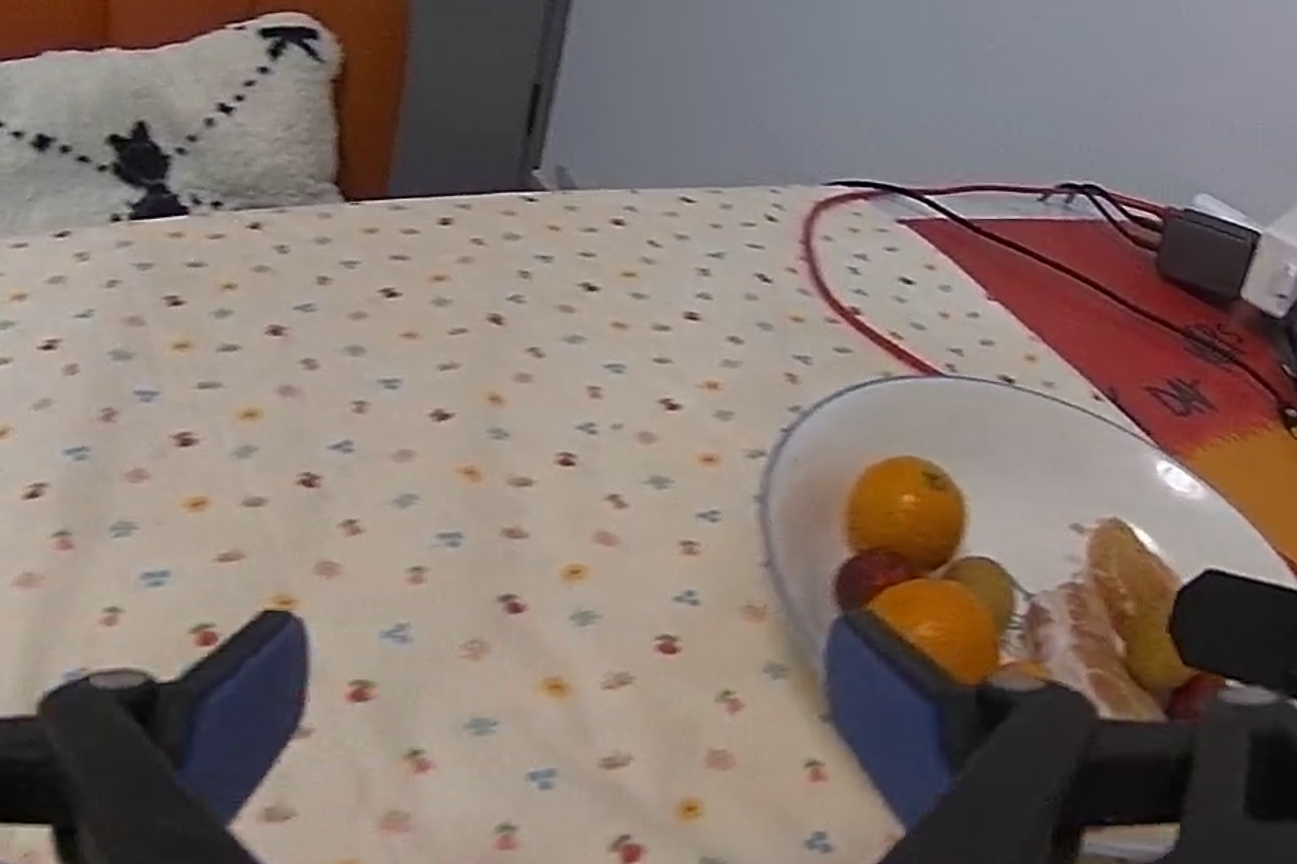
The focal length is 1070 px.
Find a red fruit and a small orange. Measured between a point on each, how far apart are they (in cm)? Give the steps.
Red fruit: pixel (867, 572), depth ≈ 30.1 cm
Small orange: pixel (907, 508), depth ≈ 31.3 cm
Gap in the image plane ≈ 2.3 cm
Depth gap = 31.3 - 30.1 = 1.2 cm
Distance = sqrt(gap in the image plane^2 + depth gap^2) = sqrt(2.3^2 + 1.2^2) = 2.6 cm
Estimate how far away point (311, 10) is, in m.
0.794
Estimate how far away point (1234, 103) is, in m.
0.820
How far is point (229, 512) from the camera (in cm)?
30.9
